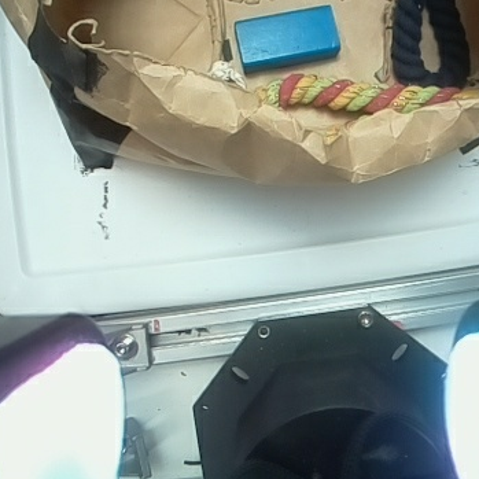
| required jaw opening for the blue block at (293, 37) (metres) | 0.03 |
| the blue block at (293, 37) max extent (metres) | 0.06 |
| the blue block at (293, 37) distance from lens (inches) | 11 |
